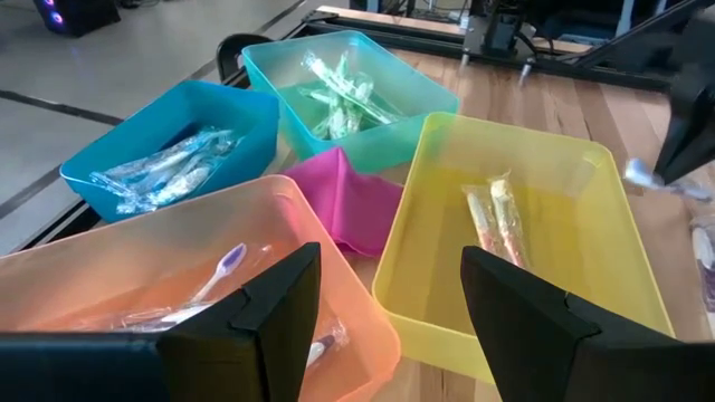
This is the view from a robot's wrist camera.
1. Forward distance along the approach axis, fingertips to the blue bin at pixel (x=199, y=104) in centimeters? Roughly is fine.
Roughly 35 cm.
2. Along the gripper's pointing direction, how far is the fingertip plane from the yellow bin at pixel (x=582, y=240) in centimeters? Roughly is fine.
Approximately 23 cm.
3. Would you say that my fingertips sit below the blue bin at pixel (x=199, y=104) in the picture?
Yes.
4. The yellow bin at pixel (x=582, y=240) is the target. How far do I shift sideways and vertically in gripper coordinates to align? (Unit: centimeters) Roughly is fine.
Move the gripper 21 cm to the right and 10 cm down.
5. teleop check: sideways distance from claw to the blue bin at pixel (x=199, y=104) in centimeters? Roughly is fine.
Should be 20 cm to the left.
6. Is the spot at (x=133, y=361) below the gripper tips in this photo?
Yes.
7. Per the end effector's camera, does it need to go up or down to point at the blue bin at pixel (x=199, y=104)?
Up, in the camera frame.
